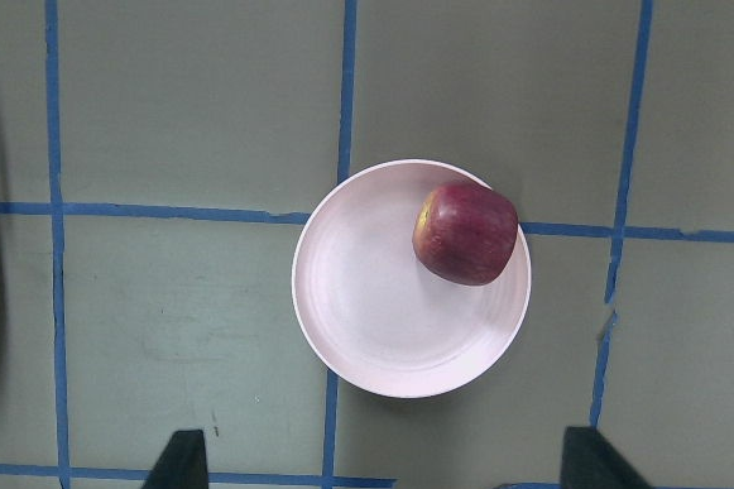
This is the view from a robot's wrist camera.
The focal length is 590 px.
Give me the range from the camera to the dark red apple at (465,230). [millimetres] Approximately 427 mm
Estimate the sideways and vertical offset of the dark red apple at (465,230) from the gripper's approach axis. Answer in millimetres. 73 mm to the right and 33 mm up
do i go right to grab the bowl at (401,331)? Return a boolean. True
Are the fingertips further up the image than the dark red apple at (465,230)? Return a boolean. False
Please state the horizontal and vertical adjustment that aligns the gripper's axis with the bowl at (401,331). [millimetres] 34 mm to the right and 61 mm down
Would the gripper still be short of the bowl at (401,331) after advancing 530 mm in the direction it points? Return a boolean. False
